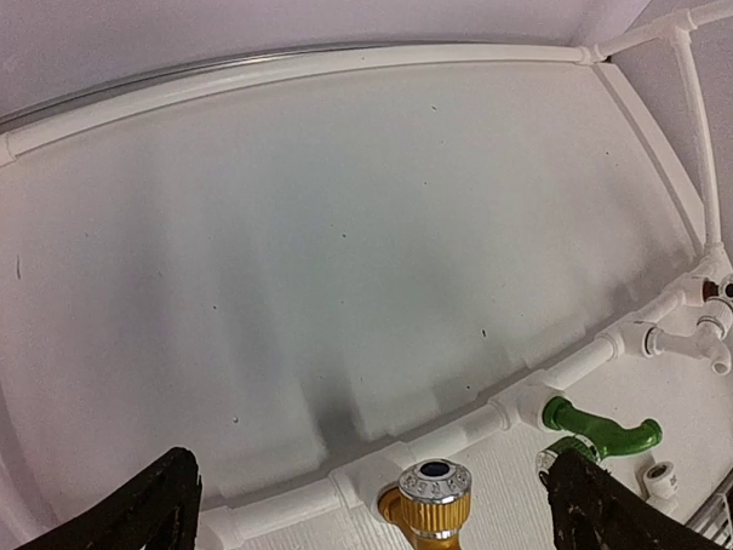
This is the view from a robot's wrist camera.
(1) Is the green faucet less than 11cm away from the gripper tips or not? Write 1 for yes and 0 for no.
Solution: 0
